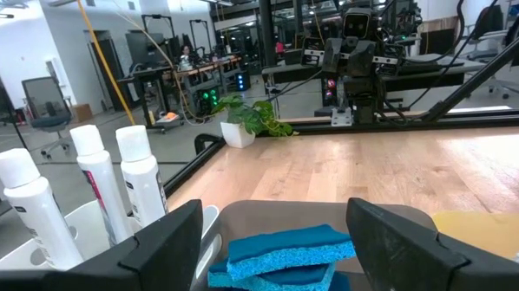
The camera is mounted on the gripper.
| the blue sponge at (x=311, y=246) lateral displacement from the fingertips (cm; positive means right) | 4.1 |
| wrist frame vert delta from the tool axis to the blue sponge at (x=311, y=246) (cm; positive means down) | 8.7 |
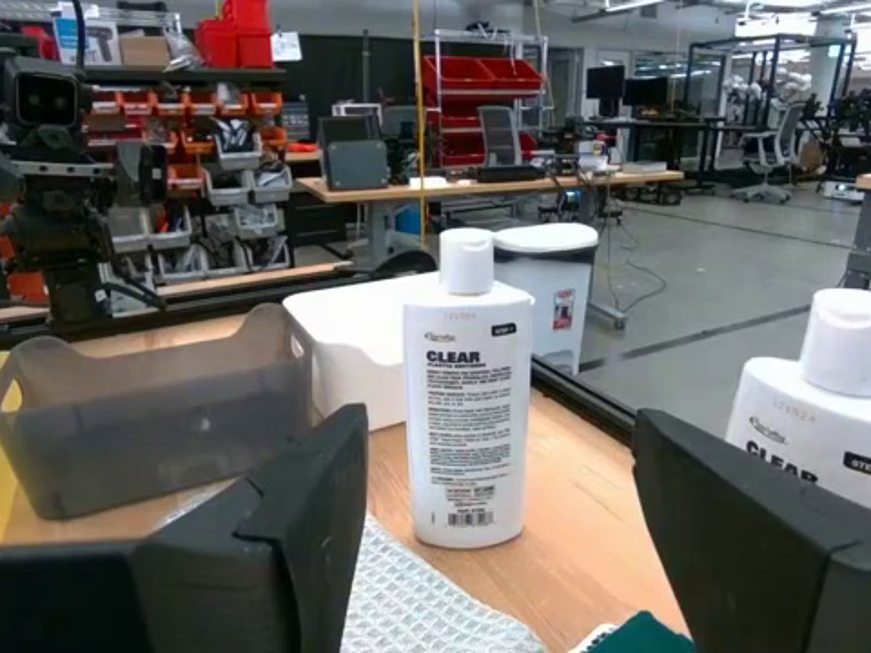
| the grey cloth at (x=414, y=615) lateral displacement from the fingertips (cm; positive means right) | -2.9 |
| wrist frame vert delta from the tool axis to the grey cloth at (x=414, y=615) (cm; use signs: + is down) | 17.6 |
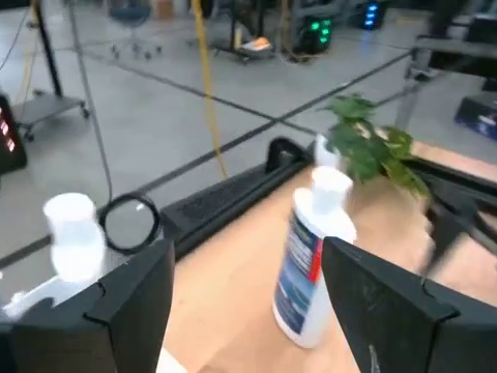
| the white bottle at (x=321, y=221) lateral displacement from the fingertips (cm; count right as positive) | 7.0 |
